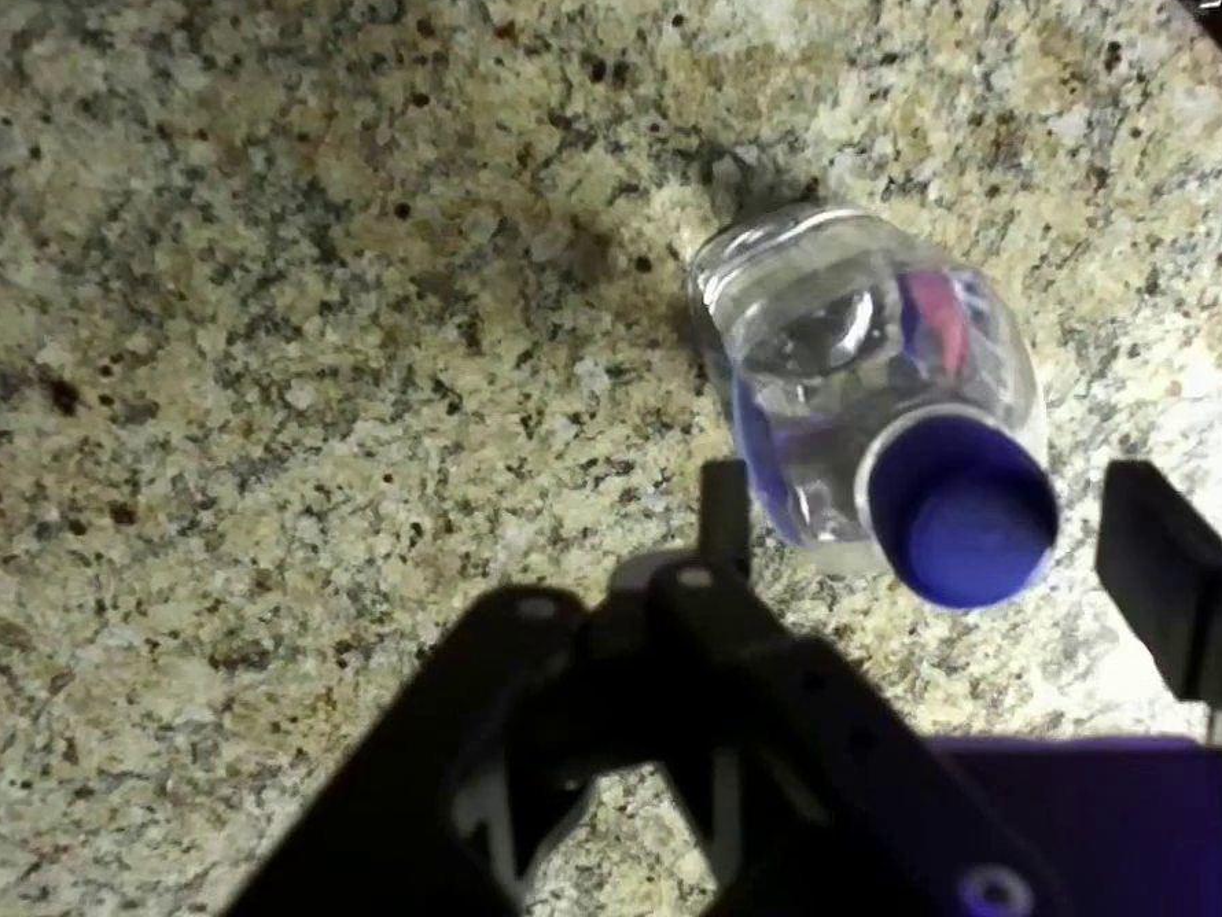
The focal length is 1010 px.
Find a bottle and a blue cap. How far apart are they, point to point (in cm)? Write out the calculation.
Bottle: at (862, 349), depth ~ 20.3 cm
Blue cap: at (960, 493), depth ~ 16.6 cm
Offset in the image plane ~ 2.9 cm
Depth offset = 20.3 - 16.6 = 3.7 cm
Distance = sqrt(offset in the image plane**2 + depth offset**2) = sqrt(2.9**2 + 3.7**2) = 4.7 cm
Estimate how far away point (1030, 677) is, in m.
0.40
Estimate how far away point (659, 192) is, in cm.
31.7
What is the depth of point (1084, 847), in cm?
8.4
